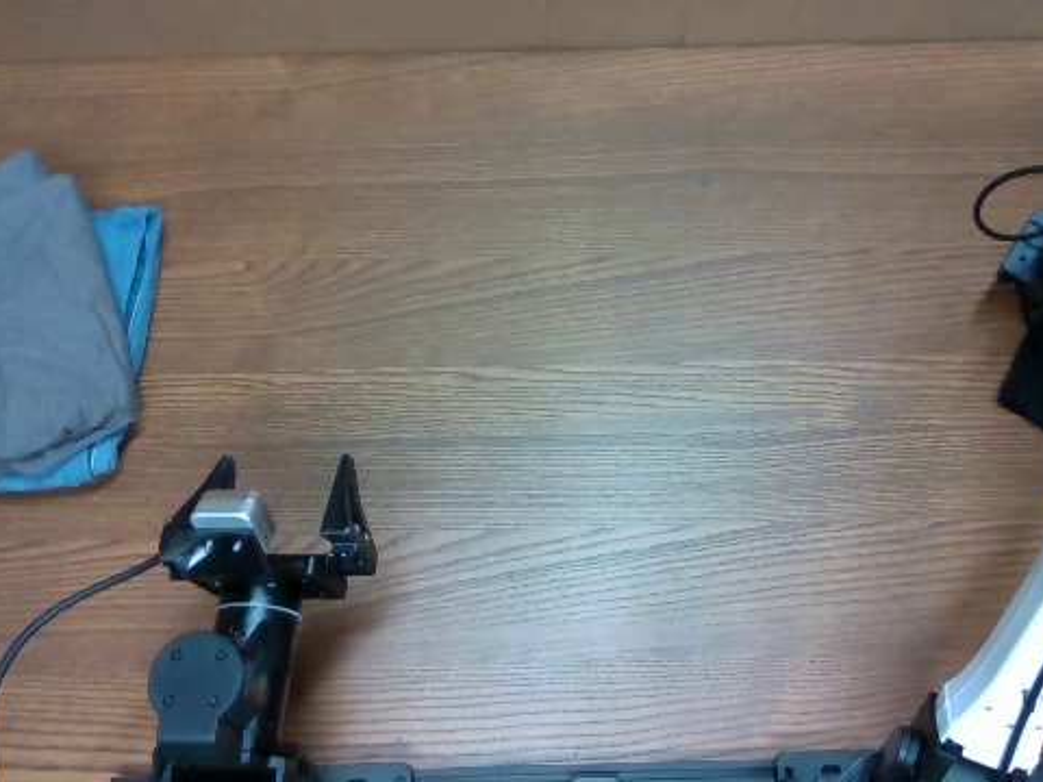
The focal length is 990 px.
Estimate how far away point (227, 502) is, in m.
0.764
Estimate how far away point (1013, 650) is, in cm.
63.7
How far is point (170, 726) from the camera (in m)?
0.575
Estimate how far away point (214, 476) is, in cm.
74.4
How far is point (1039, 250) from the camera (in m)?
0.893
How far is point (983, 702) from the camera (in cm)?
65.7
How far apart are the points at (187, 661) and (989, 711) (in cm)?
51.4
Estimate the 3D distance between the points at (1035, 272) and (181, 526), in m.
0.755
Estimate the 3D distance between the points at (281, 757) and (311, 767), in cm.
7.1
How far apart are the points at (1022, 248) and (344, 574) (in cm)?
66.1
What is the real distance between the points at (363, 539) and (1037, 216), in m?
0.663
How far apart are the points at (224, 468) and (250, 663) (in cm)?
19.7
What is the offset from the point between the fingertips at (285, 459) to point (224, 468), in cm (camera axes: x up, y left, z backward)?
-0.7, 4.7, -0.3
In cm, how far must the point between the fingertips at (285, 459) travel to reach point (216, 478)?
5.3
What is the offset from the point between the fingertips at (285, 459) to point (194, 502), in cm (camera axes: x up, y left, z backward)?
-3.0, 5.9, 3.2
